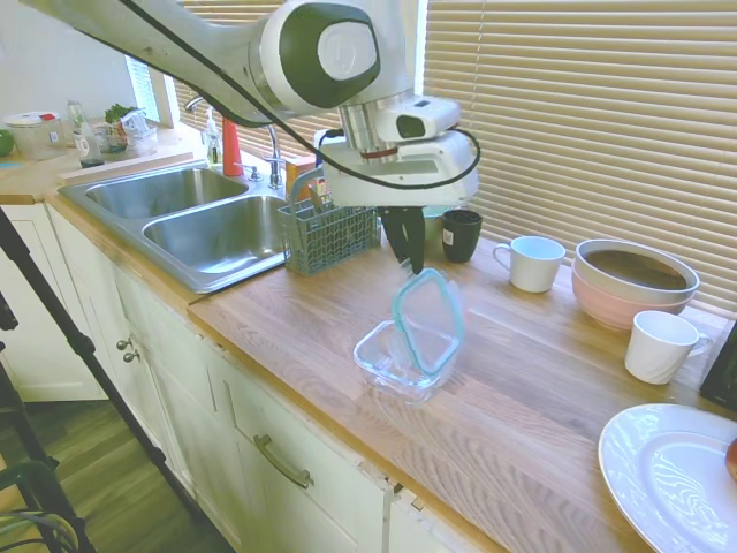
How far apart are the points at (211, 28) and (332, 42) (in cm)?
14.1
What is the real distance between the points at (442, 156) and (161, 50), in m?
0.28
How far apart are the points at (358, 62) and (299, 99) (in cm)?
6.3
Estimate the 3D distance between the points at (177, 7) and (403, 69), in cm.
21.9
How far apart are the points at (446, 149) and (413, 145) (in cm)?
3.6
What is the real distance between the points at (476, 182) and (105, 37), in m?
0.36
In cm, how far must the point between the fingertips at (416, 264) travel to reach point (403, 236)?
4.7
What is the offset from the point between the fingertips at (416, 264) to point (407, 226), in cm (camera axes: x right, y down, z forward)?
-1.5, -4.6, -3.9
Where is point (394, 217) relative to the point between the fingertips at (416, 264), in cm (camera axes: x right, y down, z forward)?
-3.1, -5.8, -3.5
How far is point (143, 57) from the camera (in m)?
0.40
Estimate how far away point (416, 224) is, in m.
0.55
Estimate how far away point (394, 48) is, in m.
0.45
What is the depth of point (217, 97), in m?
0.46
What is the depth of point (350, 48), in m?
0.39
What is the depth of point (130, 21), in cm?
37.2
